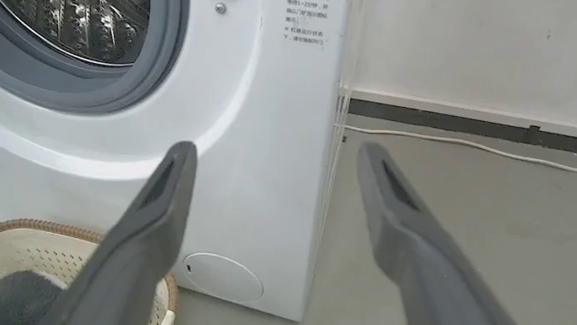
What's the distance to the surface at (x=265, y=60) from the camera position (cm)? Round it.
The surface at (x=265, y=60) sits about 31 cm away.
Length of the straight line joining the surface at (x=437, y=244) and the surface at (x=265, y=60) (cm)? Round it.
Approximately 25 cm.
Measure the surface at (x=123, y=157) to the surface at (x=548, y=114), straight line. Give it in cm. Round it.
Around 84 cm.
